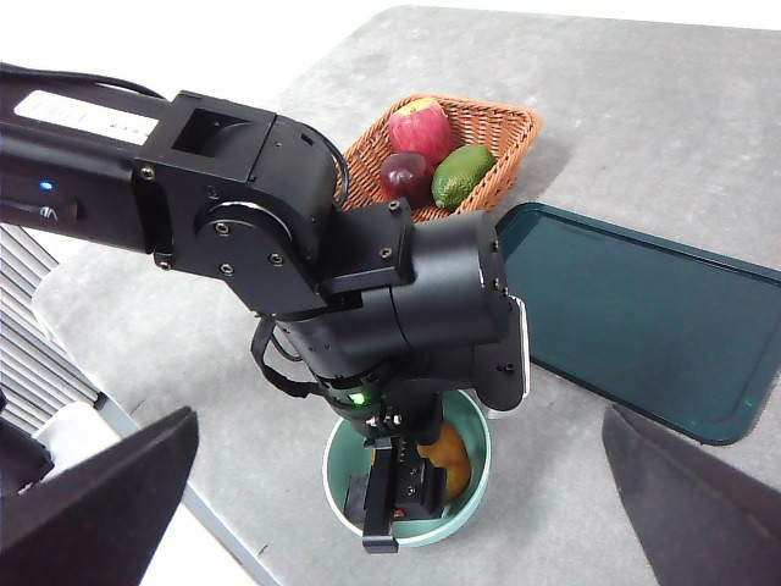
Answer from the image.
Q: Estimate how far the dark teal plate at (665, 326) sits to the left or right of the gripper tips. A rough figure will do. Don't use digits.
A: Right by twenty-one centimetres.
Q: Project the fingertip-to-dark teal plate vector onto the approach axis: how long is it? A rough figure will do. Don't use digits.
A: Thirty centimetres.
